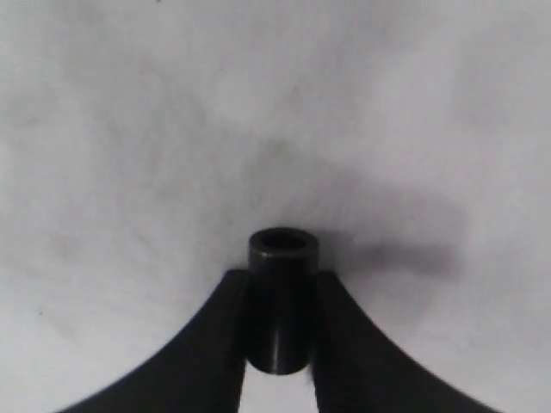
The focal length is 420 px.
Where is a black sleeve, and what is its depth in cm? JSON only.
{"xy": [281, 331], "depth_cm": 10.5}
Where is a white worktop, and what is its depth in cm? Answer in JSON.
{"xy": [128, 128], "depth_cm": 10.4}
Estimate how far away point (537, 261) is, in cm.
11.1
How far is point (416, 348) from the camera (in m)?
0.12
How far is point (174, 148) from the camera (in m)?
0.10
